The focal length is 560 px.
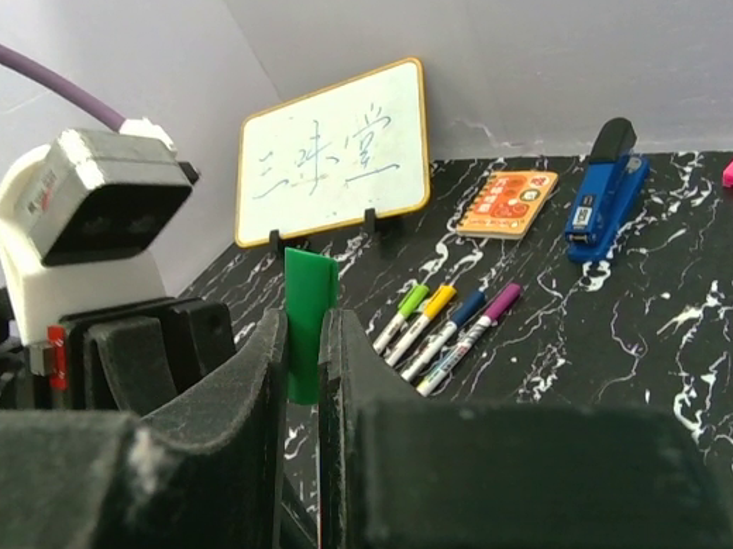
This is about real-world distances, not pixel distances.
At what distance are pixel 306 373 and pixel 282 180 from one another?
0.65 m

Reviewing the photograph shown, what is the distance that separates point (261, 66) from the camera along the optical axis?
89.9 centimetres

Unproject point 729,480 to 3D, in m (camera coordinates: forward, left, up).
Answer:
(0.326, -0.206, -0.117)

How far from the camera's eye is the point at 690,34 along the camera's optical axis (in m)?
0.50

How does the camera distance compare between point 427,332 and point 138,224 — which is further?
point 427,332

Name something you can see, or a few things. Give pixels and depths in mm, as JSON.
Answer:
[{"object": "green pen cap", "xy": [306, 308], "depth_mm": 143}]

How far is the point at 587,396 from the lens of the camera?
40.5 cm

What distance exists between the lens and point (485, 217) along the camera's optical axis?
0.60m

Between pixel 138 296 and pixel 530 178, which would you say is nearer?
pixel 138 296

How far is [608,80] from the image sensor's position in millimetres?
576

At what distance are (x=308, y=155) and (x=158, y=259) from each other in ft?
0.93

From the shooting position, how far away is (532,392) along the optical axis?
0.43 m

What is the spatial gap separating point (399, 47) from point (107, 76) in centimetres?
40.1

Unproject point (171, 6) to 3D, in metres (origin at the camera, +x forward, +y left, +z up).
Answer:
(0.782, 0.285, 0.393)

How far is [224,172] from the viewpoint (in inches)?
34.57

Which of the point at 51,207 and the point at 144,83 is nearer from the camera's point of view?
the point at 51,207

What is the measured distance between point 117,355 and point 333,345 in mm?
87

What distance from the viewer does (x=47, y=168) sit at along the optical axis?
15.9 cm
